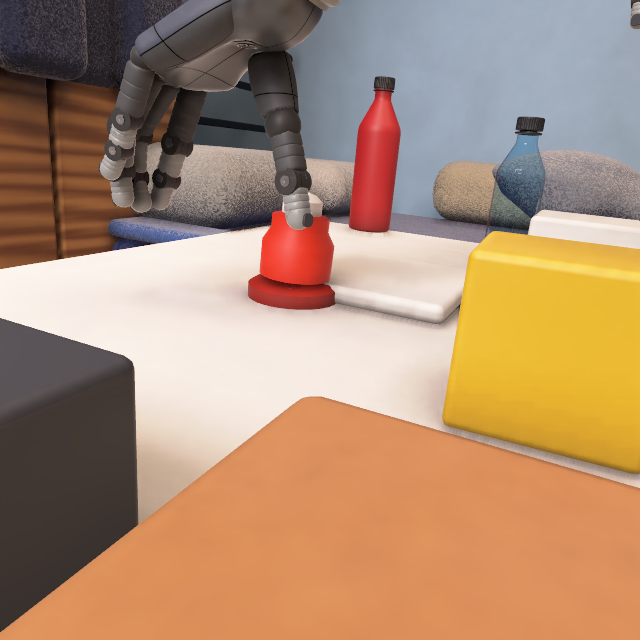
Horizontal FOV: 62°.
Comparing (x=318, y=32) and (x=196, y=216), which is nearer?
(x=196, y=216)

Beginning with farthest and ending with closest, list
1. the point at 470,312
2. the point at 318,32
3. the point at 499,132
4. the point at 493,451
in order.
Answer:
the point at 318,32, the point at 499,132, the point at 470,312, the point at 493,451

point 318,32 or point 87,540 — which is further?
point 318,32

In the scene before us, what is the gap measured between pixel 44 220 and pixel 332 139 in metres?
1.51

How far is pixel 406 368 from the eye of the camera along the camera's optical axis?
0.30 m

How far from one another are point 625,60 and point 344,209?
42.42 inches

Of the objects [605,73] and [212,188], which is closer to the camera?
[212,188]

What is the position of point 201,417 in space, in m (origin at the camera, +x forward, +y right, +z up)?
(0.228, -0.051, -0.042)

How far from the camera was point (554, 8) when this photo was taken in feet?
6.15

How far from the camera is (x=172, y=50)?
0.29m

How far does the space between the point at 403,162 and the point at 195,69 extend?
2.02 meters

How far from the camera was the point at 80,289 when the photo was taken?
1.300 feet

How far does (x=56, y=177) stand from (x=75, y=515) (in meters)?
1.15

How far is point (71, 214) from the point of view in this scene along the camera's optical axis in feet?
3.76

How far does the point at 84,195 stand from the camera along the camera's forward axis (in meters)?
1.17

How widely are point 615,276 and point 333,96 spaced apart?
230.2 cm

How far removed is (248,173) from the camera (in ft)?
4.16

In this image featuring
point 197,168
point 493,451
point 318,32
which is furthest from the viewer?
point 318,32

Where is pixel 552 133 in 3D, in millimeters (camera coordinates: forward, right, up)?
(1968, 857, 687)

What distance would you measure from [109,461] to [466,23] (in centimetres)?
227.8

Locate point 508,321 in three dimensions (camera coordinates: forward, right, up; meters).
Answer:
(0.214, 0.075, -0.001)

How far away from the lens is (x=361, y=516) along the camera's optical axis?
5.0 cm

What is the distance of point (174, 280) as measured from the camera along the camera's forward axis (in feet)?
1.46
